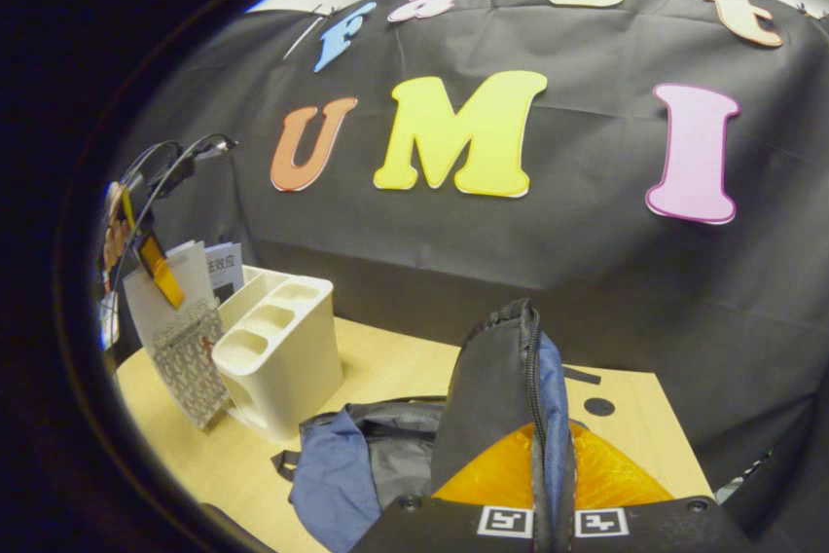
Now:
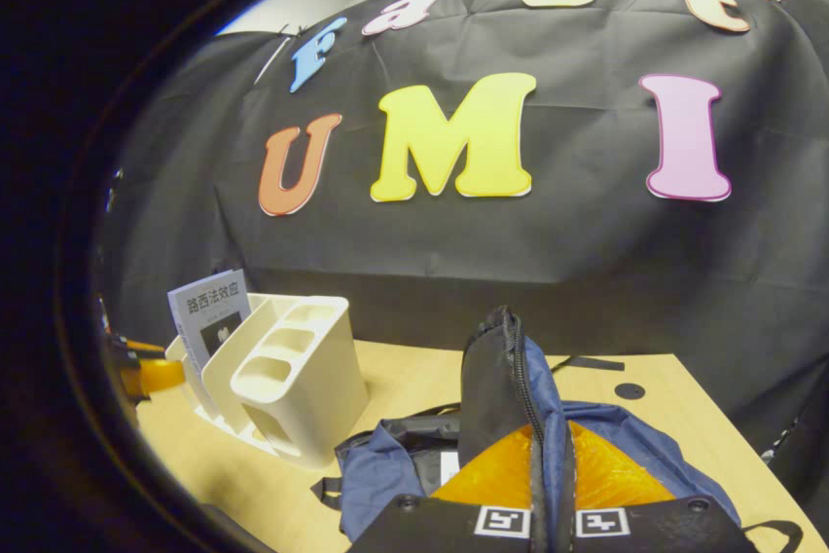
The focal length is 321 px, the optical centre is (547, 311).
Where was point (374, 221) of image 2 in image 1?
[373, 207]
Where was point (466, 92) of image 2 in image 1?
[476, 86]
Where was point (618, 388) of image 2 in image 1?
[588, 402]
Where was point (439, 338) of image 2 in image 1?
[424, 329]
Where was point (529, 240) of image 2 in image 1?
[519, 244]
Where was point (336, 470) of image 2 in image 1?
[297, 445]
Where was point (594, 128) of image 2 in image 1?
[600, 134]
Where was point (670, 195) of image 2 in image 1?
[669, 212]
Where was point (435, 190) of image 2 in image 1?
[434, 183]
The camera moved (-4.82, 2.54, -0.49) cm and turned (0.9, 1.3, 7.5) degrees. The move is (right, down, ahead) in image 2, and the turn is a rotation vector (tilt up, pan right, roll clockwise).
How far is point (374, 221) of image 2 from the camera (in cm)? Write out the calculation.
Match in image 1: (373, 207)
Lens distortion: too large to triangulate
Estimated depth: about 58.7 cm
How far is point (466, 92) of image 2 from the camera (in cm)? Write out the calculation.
Match in image 1: (476, 86)
Lens distortion: too large to triangulate
Estimated depth: about 49.1 cm
